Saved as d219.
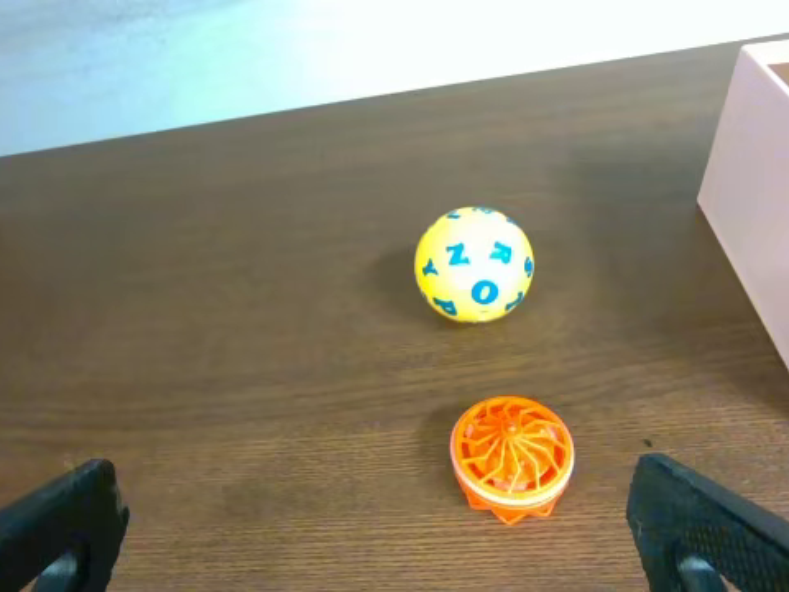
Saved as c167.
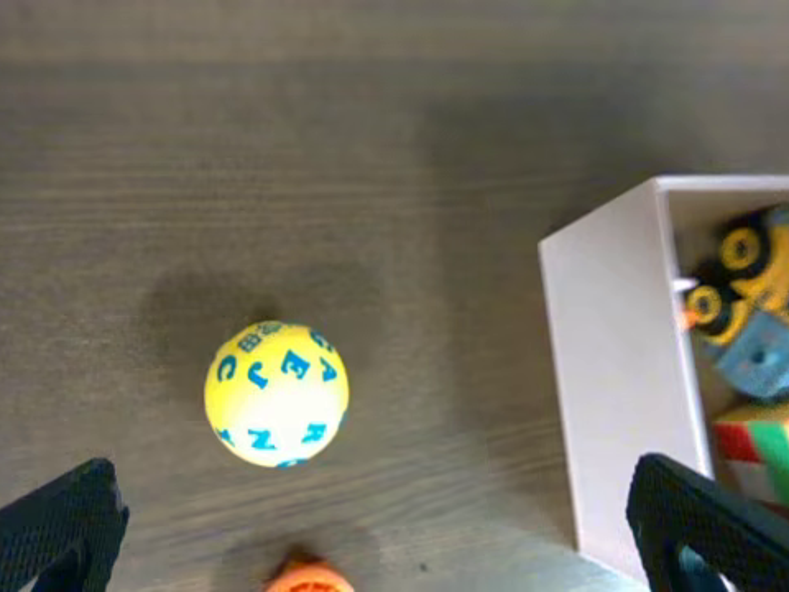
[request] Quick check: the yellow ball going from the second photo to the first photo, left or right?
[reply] Right.
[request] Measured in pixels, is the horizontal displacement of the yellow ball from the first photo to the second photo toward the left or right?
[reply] Left.
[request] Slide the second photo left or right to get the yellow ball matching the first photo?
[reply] Right.
